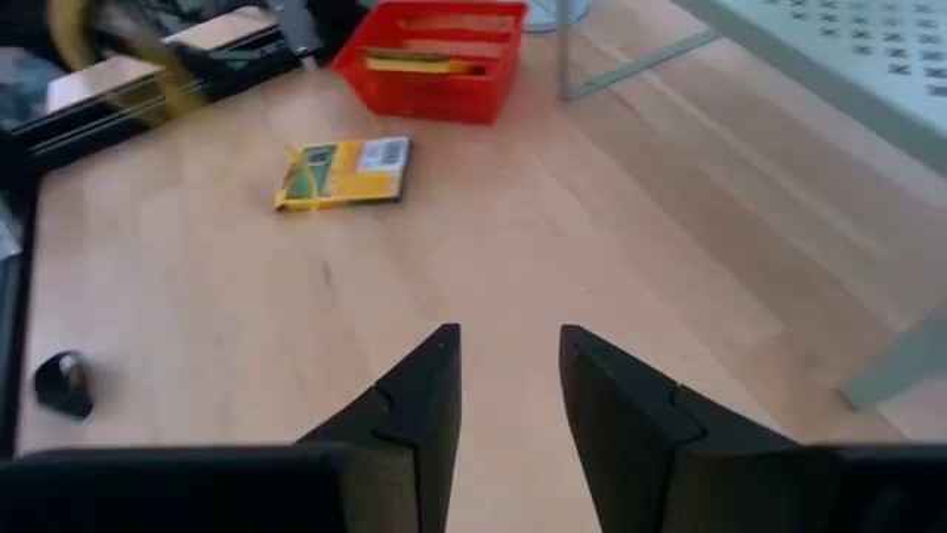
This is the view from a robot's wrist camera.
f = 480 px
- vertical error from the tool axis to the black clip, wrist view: down 0.14 m
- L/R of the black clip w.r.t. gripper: left
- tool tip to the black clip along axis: 0.19 m
